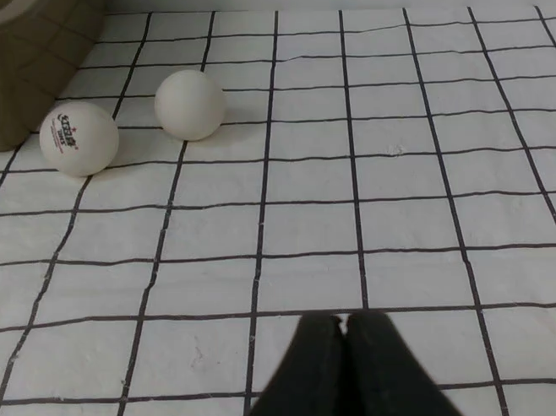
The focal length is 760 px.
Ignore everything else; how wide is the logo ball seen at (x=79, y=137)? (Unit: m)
approximately 0.040 m
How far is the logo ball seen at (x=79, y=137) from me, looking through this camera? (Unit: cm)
approximately 39.8 cm
